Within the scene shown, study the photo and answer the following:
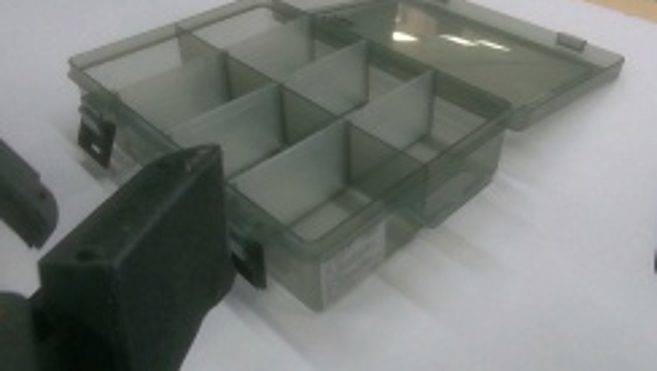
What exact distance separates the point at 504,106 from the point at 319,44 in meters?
0.135

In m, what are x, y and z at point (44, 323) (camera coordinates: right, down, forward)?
(-0.031, 0.015, 0.069)

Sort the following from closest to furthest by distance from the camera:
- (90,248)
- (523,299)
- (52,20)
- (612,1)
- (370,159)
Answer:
(90,248), (523,299), (370,159), (52,20), (612,1)

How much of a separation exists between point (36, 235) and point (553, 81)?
11.66 inches

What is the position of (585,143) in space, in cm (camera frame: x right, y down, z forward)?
(14.3, -2.3, 31.2)

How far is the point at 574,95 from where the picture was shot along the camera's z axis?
34.0 cm

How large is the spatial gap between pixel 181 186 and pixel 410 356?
161 mm

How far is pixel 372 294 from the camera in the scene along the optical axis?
245 mm

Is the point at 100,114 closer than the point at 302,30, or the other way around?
the point at 100,114

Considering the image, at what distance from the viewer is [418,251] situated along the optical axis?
261 millimetres

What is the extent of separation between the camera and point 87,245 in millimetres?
70

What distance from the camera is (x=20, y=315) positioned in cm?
6.5

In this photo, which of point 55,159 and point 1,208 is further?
point 55,159

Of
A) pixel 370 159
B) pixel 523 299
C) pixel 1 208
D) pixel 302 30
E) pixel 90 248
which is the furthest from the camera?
pixel 302 30

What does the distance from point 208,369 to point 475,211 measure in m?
0.136

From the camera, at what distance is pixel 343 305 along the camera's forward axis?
0.241m

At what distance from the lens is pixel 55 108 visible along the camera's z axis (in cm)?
35.9

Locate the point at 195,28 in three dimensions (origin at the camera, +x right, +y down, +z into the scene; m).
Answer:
(-0.080, -0.096, 0.358)

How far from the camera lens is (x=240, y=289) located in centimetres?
25.0

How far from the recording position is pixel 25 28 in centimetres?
44.2

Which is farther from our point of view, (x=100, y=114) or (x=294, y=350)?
(x=100, y=114)

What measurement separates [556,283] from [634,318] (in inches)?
1.28

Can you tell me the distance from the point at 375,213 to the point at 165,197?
15.0 cm
